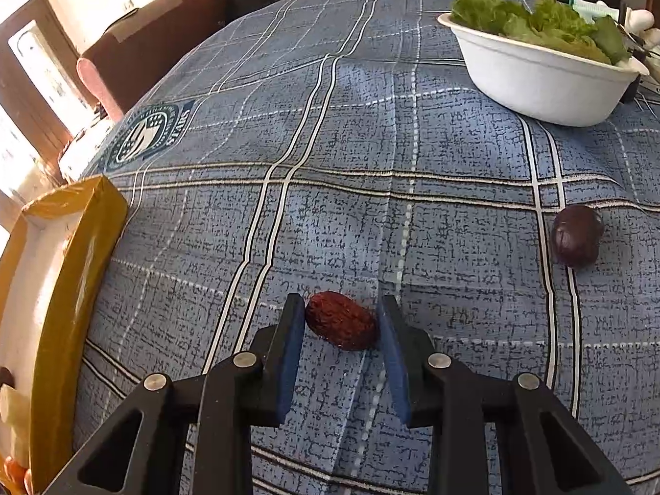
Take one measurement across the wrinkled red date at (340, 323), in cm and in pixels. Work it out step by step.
True size ≈ 2.0 cm
Edges: (330, 343), (353, 299)
Size in the image = √((353 - 330)² + (343 - 299)²) = 50 px
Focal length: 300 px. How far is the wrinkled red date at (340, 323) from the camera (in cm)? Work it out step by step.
Depth = focal length · true size / size in the image = 300 · 2.0 / 50 = 12.0 cm
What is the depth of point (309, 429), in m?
0.103
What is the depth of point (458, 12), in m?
0.153
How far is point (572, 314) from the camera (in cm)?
9.8
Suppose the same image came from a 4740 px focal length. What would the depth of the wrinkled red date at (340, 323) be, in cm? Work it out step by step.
Depth = focal length · true size / size in the image = 4740 · 2.0 / 50 = 189.6 cm
